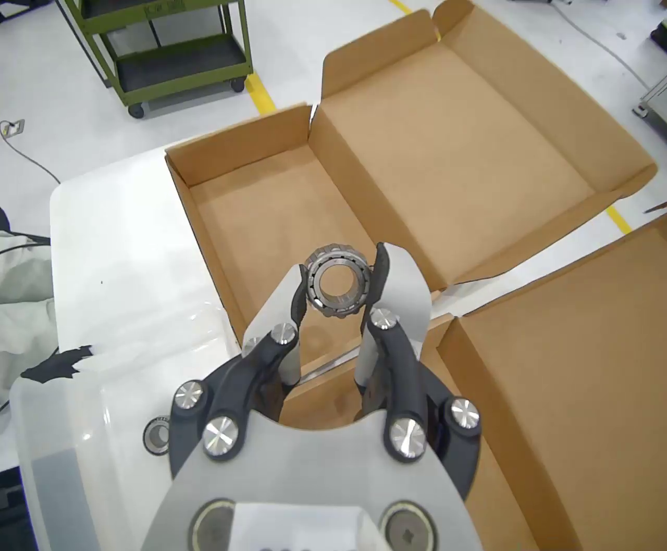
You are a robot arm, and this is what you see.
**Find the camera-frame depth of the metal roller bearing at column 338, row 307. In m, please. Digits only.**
0.129

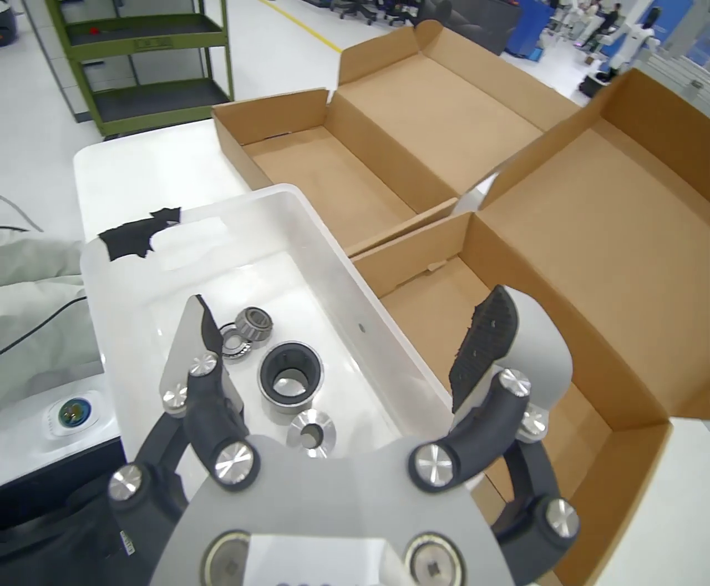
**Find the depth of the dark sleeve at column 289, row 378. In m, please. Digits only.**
0.267

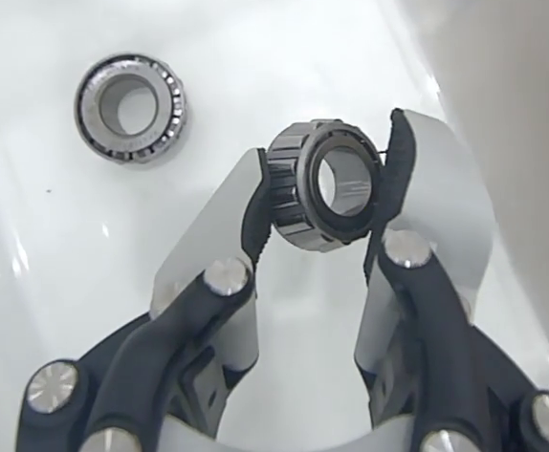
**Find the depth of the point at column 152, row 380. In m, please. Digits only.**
0.075

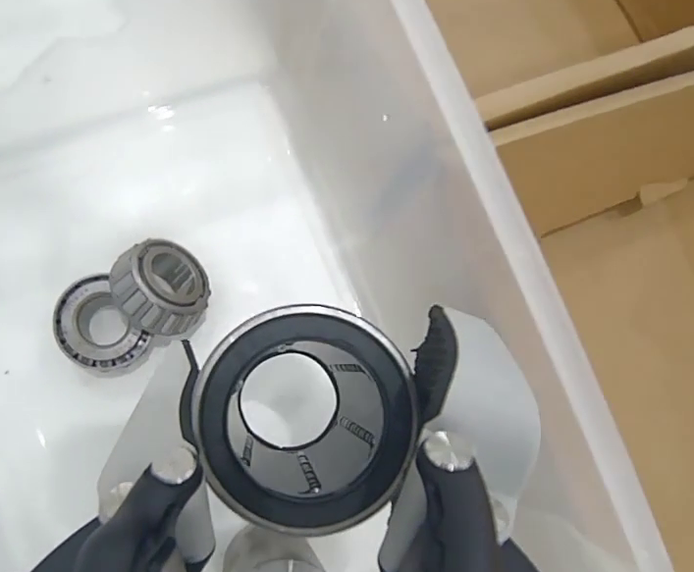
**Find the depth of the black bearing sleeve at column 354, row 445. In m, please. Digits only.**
0.105

